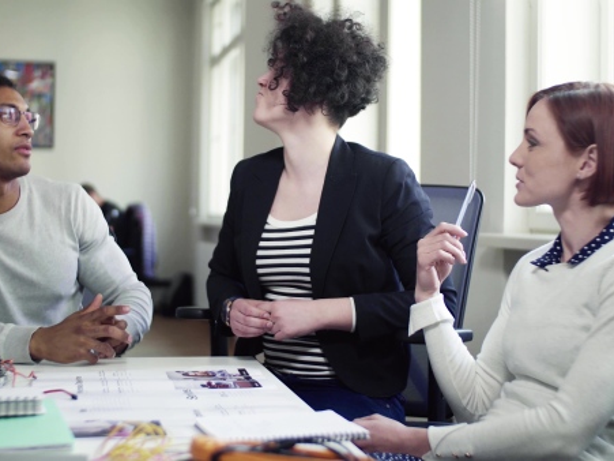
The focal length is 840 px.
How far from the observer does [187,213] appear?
9.01 metres

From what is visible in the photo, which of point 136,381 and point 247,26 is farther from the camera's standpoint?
point 247,26

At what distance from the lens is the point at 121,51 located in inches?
341

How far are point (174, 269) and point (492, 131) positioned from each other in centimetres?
650

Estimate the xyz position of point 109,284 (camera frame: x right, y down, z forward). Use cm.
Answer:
(-49, 13, 208)

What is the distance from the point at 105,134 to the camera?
8655mm

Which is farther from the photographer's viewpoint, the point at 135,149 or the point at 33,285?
the point at 135,149

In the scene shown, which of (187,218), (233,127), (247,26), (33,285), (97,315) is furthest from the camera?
(187,218)

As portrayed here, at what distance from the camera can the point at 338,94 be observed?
200 centimetres

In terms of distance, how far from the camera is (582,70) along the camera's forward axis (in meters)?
2.64

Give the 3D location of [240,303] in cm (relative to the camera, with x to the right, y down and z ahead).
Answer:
(-14, 16, 181)

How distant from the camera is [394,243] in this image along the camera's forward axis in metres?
1.90

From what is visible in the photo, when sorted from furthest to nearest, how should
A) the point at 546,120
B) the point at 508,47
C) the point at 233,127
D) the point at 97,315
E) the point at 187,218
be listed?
the point at 187,218, the point at 233,127, the point at 508,47, the point at 97,315, the point at 546,120

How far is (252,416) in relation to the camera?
1.11 metres

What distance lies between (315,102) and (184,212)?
7154 millimetres

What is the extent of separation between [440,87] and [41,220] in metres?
1.70

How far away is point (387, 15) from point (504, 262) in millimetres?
1672

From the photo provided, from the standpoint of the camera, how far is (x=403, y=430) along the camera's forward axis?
1311mm

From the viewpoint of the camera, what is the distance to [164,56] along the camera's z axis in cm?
879

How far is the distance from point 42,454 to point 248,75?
4665mm

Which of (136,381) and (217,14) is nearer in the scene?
(136,381)

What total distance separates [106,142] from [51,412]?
7841 mm

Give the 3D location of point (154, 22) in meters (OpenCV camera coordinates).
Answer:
(-1.59, -2.17, 8.77)
